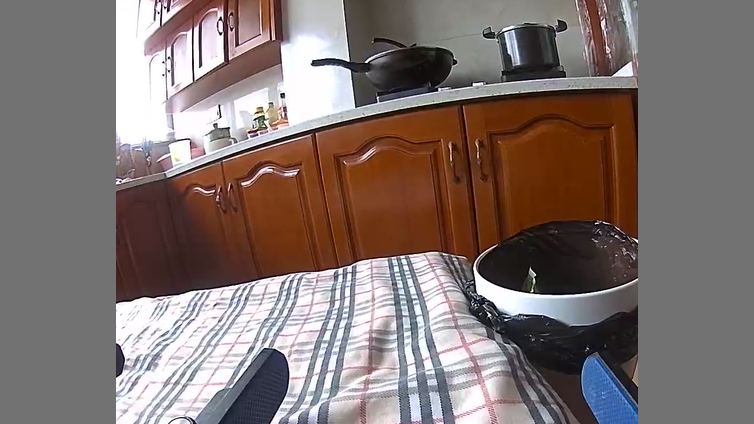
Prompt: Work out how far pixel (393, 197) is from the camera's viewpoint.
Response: 1.001 m

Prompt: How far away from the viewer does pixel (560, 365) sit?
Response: 0.255 m

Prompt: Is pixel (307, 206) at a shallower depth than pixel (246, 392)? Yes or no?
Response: no

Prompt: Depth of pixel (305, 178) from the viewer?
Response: 1.108 m

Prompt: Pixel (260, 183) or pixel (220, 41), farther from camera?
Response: pixel (220, 41)

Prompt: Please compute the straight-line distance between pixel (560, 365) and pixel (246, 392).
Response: 0.273 m

